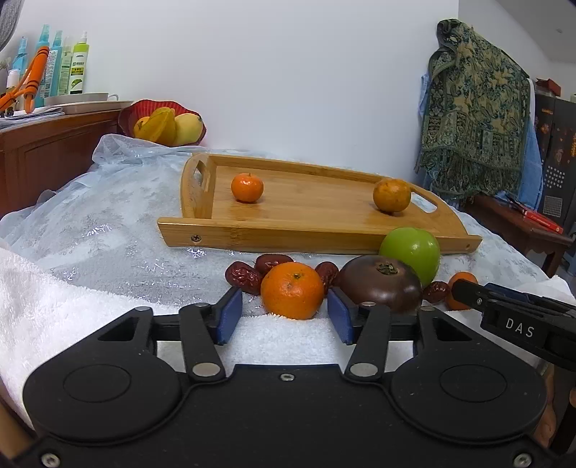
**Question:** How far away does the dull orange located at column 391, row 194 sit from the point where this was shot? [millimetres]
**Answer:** The camera is 333 millimetres from the dull orange located at column 391, row 194.

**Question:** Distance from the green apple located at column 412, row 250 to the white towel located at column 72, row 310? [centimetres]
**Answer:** My estimate is 25.4 centimetres.

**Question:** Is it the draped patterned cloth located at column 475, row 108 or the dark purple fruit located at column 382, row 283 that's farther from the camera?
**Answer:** The draped patterned cloth is more distant.

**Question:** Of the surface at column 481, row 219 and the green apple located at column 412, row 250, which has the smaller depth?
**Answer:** The green apple located at column 412, row 250, I think.

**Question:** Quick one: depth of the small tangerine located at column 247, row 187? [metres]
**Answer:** The depth is 0.291 metres.

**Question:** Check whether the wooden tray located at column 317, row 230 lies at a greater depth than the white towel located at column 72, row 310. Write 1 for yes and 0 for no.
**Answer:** 1

